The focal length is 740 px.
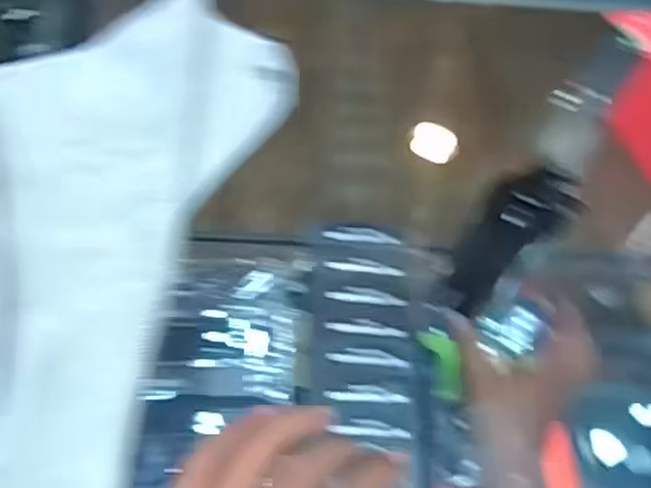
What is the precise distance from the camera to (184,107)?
1.355ft

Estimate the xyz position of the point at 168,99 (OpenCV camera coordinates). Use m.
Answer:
(-0.090, -0.080, 0.412)

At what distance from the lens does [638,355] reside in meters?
1.069

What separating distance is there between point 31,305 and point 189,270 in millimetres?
336

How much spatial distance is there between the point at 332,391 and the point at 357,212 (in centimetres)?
26.0

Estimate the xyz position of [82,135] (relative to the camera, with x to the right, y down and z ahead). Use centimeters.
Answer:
(-12.9, -5.7, 38.2)

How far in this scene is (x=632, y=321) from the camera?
1.082m

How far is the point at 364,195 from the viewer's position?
839 mm

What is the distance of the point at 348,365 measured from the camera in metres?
0.663

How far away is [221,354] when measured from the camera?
0.649 metres

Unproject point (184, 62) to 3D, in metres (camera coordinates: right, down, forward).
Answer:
(-0.084, -0.105, 0.429)

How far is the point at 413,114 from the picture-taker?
0.803 meters

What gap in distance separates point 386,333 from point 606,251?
0.544 meters

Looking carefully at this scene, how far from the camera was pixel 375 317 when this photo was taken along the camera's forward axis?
2.290 ft

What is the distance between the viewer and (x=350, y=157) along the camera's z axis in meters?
0.838
